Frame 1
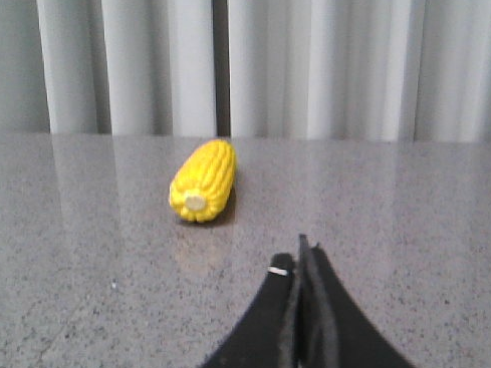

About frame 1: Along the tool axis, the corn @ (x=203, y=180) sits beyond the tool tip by 0.294 m.
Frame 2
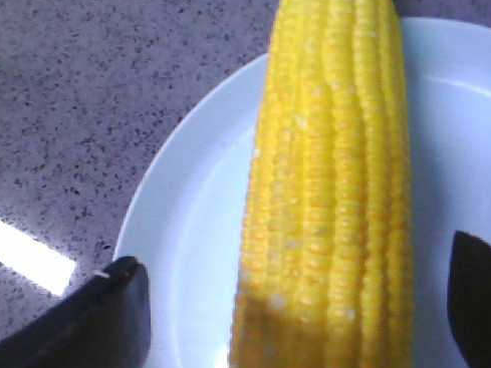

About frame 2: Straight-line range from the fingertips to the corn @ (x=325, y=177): 0.030 m.
